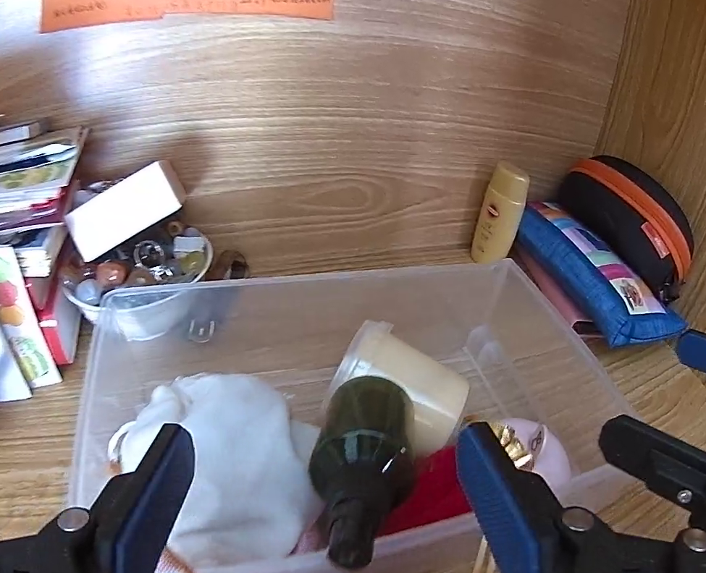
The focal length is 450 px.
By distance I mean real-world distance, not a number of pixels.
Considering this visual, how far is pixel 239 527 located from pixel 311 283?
0.14m

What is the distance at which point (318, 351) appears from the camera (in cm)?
29.1

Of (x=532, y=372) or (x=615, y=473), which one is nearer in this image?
(x=615, y=473)

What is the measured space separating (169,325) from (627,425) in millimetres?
243

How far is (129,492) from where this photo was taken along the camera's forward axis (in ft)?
0.25

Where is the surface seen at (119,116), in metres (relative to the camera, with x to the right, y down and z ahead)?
(-0.165, -0.126, 0.273)

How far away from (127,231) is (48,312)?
7.2 centimetres

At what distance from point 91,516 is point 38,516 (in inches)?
7.03

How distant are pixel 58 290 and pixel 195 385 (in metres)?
0.15

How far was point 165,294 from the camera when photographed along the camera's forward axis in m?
0.23

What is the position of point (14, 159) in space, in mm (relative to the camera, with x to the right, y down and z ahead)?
(-193, -78, 195)

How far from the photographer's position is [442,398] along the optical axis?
0.699 ft

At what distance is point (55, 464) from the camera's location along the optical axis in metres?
0.20

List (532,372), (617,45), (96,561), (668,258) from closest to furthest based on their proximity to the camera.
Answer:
(96,561) → (532,372) → (668,258) → (617,45)

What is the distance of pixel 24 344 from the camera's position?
0.22 metres

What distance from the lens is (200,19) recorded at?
255mm

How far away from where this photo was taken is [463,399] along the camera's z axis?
215 millimetres

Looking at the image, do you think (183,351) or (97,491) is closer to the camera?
(97,491)

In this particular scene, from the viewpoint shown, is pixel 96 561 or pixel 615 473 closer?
pixel 96 561

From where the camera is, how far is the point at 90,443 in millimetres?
148

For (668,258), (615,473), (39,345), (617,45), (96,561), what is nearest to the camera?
(96,561)

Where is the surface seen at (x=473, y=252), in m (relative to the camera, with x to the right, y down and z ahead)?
(0.121, -0.035, 0.437)

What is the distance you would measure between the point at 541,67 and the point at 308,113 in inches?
9.18
